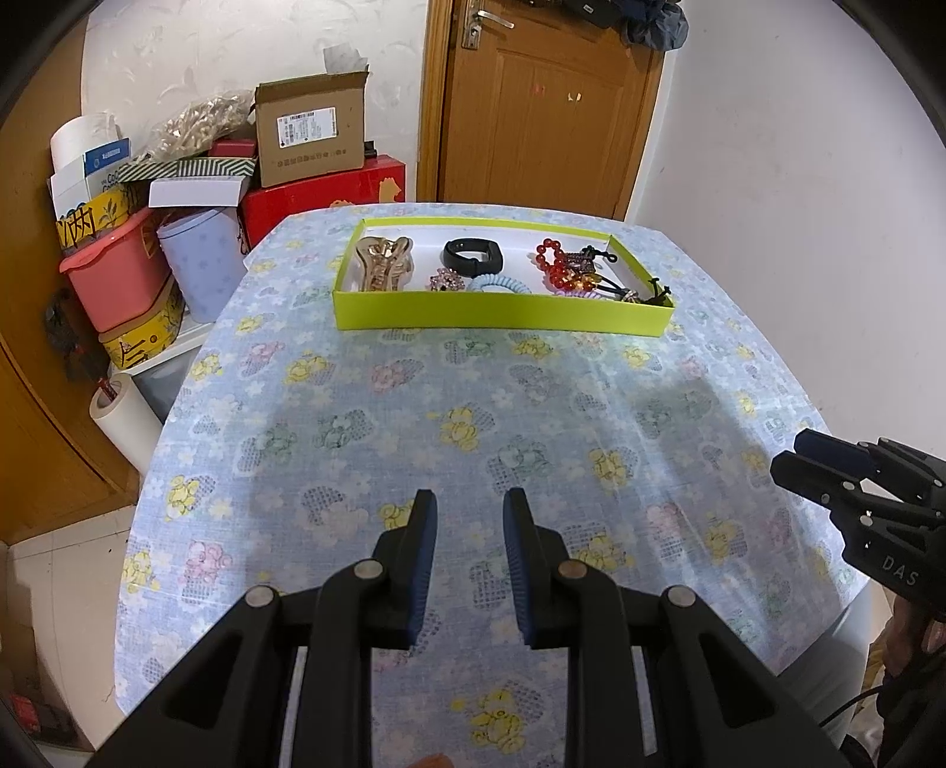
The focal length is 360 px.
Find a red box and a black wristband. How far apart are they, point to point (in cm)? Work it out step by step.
Red box: pixel (379, 182), depth ≈ 73.0 cm
Black wristband: pixel (471, 267), depth ≈ 30.7 cm
Gap across the image ≈ 46.2 cm
Depth gap = 73.0 - 30.7 = 42.3 cm
Total distance = √(gap across the image² + depth gap²) = √(46.2² + 42.3²) = 62.6 cm
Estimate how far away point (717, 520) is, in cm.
17.8
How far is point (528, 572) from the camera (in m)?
0.078
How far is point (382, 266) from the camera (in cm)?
25.1
